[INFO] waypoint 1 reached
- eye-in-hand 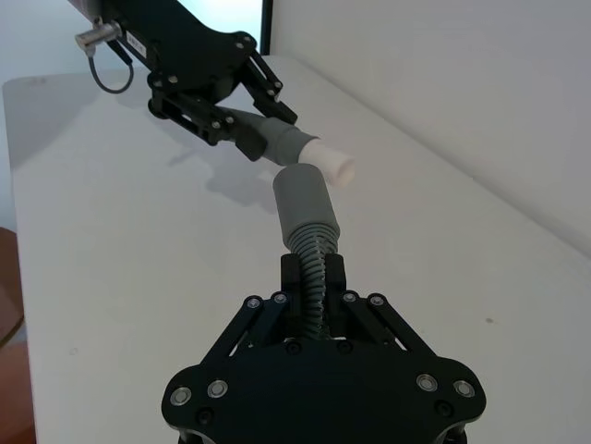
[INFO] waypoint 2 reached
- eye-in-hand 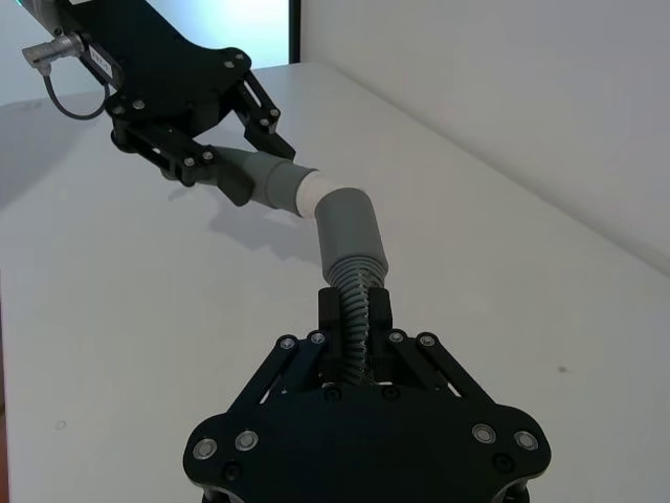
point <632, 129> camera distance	34.2 centimetres
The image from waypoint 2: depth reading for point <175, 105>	21.1 centimetres
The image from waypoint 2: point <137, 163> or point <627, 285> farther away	point <137, 163>
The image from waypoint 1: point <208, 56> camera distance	22.7 centimetres
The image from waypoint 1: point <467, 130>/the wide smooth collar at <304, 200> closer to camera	the wide smooth collar at <304, 200>
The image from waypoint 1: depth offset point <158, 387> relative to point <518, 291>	-7.6 centimetres
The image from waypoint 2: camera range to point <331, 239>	18.3 centimetres
